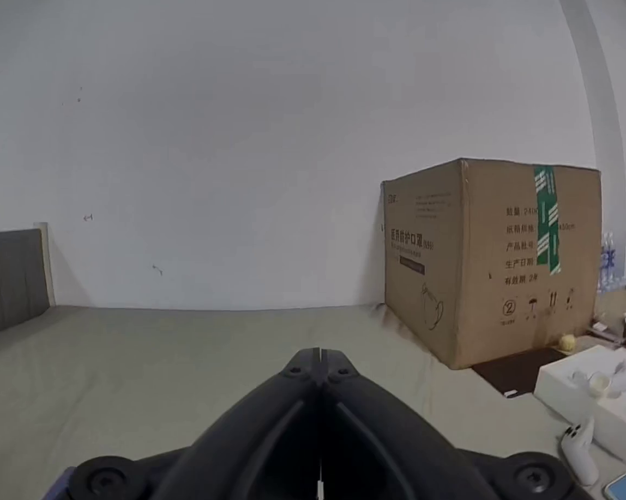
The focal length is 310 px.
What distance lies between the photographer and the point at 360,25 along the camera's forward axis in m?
1.131

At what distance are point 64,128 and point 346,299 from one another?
149.8 centimetres

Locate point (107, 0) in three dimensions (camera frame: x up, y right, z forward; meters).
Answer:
(1.224, -1.052, 0.979)

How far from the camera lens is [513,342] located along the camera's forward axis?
0.669 metres

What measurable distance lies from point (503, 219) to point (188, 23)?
4.708 ft

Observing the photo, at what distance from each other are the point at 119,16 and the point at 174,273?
4.180 ft

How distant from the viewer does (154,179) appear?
3.718 ft

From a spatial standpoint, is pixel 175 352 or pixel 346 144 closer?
pixel 175 352

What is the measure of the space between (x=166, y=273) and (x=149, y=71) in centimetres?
87.3

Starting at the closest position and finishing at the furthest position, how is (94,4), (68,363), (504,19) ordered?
(68,363) < (94,4) < (504,19)

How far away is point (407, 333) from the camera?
919 mm

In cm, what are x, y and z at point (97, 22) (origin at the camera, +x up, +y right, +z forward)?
(108.4, -107.2, 99.4)

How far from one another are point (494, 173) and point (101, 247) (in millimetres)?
1435

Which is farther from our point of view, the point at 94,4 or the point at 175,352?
the point at 94,4

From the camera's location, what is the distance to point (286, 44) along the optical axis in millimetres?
1116

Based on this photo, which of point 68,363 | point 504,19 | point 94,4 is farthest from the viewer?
point 504,19

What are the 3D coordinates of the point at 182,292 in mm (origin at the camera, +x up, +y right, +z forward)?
(-182, -533, 1196)

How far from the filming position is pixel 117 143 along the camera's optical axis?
3.595 feet

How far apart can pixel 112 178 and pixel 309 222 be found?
0.859m

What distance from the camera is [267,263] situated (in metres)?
1.217

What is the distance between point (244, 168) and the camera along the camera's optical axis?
116.6 cm

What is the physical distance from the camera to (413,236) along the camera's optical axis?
927 millimetres

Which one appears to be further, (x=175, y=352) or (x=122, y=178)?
(x=122, y=178)
